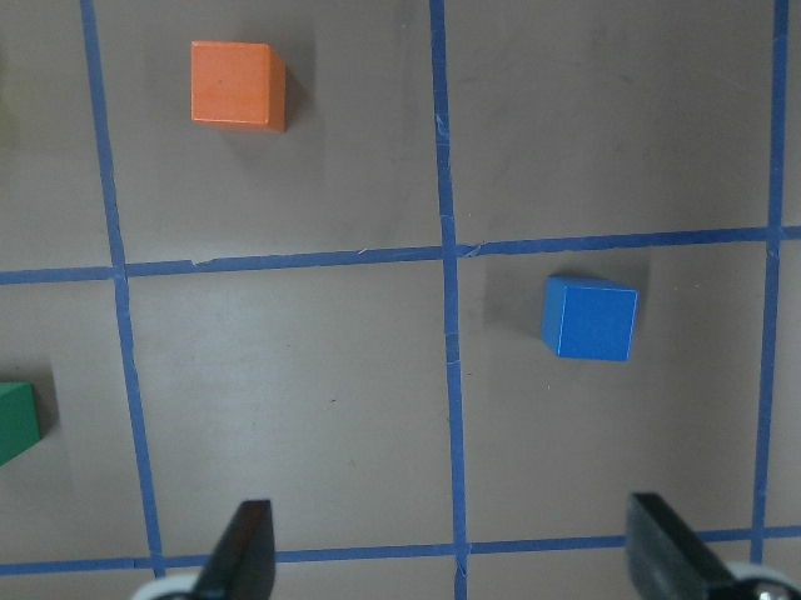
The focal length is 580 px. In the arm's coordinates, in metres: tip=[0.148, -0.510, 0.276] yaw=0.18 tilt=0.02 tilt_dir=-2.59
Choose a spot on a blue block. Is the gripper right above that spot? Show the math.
Blue block: at (588, 318)
Going straight down, the gripper lands at: (427, 340)
Error right in the image ~ 0.105 m
Error up in the image ~ 0.022 m
Image right, in the arm's axes = (cos(yaw), sin(yaw)) = (cos(0.18), sin(0.18)) = (0.984, 0.179)
Image up, in the arm's axes = (-sin(yaw), cos(yaw)) = (-0.179, 0.984)
Move = error right * image right + error up * image up = 0.105 * (0.984, 0.179) + 0.022 * (-0.179, 0.984) = (0.099, 0.040) m
Goal = tip + move = (0.148, -0.510) + (0.099, 0.040) = (0.247, -0.470) m
Distance to move = sqrt(0.099**2 + 0.040**2) = 0.107 m
Lined up (within 0.02 m)? 0.107 >= 0.02, so no
